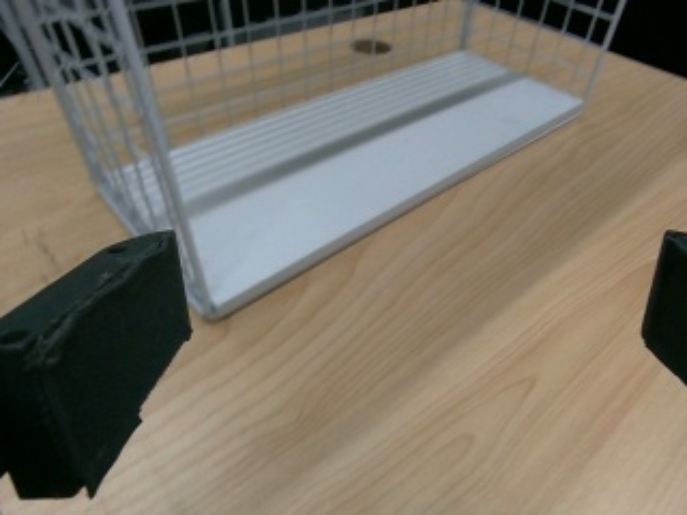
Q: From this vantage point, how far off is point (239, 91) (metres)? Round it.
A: 0.46
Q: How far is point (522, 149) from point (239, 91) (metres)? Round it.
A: 0.27
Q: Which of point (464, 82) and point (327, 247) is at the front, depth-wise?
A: point (327, 247)
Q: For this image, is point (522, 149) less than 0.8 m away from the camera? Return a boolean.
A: true
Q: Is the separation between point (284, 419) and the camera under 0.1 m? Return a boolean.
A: false
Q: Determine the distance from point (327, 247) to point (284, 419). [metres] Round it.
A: 0.11
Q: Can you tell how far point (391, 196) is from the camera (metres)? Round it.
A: 0.32
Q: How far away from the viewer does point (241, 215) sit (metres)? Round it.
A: 0.31
